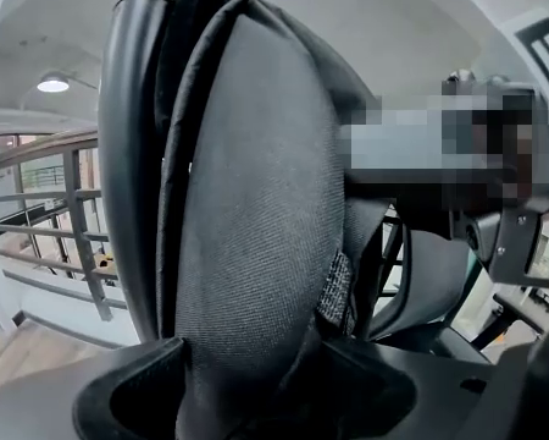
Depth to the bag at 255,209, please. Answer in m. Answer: 0.083
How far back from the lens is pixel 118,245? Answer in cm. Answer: 11.4
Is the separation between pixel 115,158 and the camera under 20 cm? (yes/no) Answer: Yes.
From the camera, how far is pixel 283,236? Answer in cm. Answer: 8.0
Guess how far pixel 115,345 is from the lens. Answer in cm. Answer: 54.0
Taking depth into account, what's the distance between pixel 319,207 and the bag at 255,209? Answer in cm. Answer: 2.8
